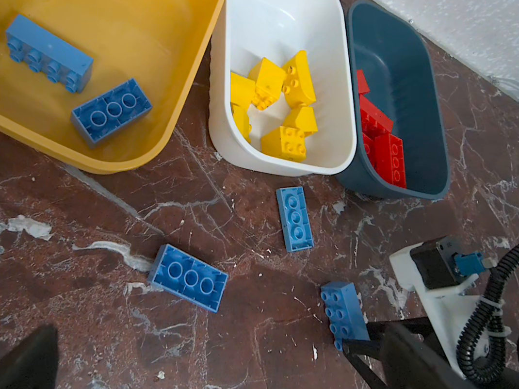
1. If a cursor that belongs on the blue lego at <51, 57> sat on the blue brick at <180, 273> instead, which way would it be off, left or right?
right
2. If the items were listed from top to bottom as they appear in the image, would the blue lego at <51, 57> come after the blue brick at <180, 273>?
no
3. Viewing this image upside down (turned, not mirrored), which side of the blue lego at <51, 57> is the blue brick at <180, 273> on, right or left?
left
